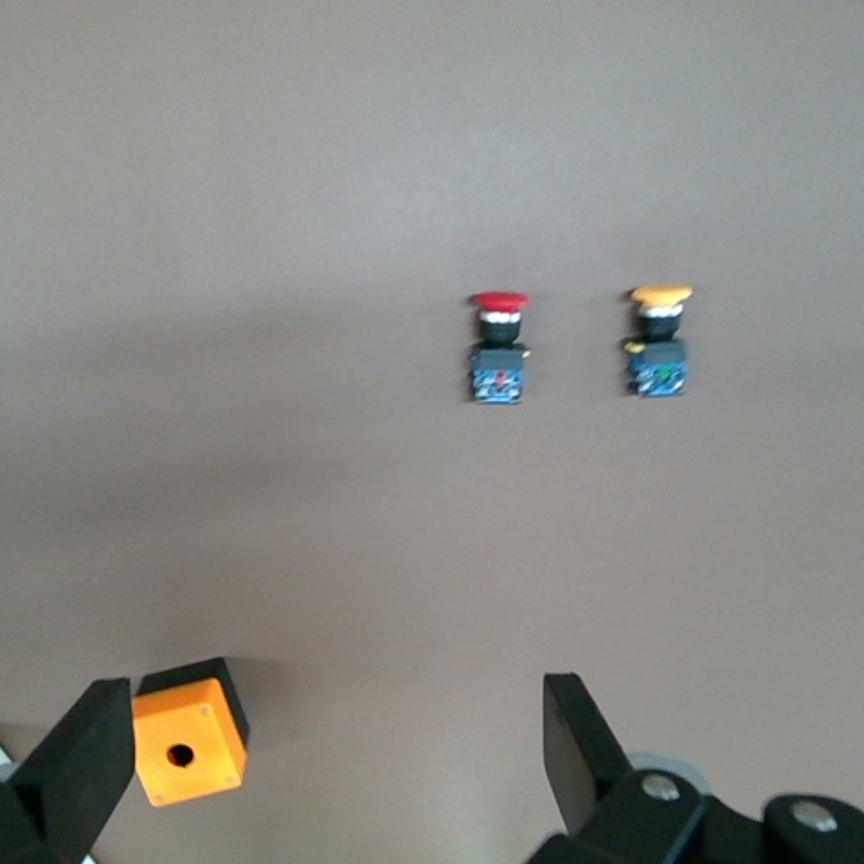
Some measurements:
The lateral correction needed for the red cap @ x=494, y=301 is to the right.
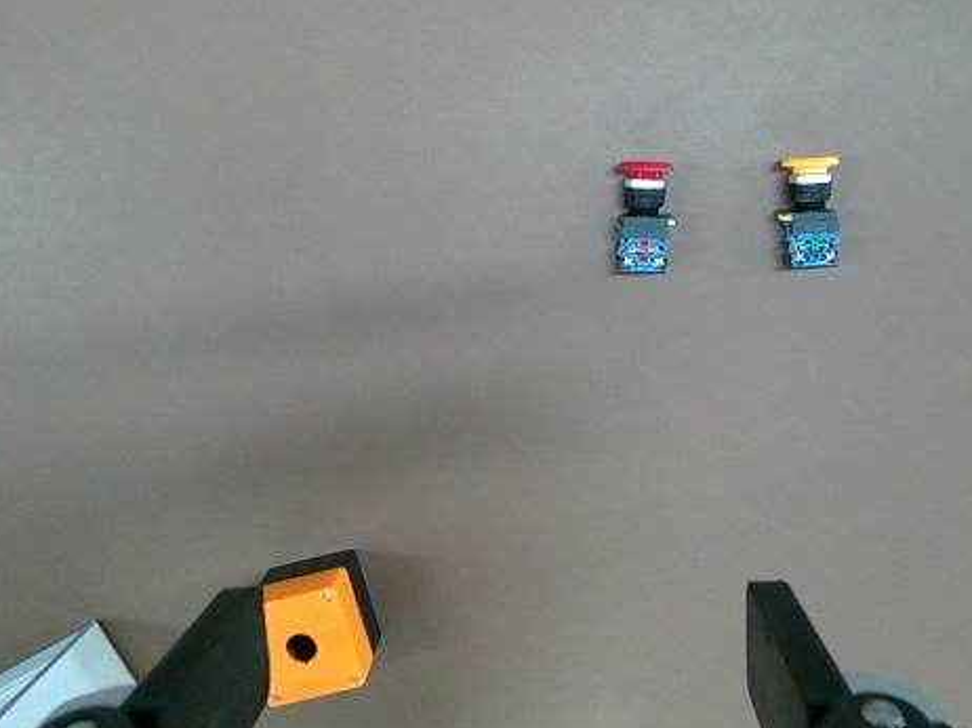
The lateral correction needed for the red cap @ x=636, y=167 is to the right.
